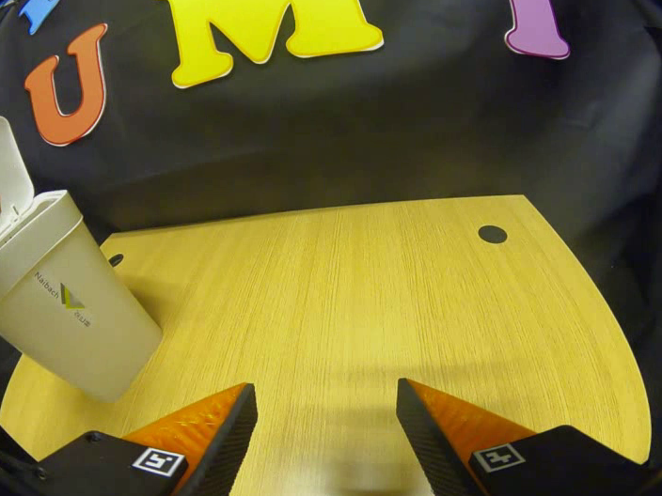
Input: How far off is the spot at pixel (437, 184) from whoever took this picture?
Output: 55.5 centimetres
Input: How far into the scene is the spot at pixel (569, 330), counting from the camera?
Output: 30.0 centimetres
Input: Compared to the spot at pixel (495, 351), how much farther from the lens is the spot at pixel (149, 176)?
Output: 21.9 centimetres
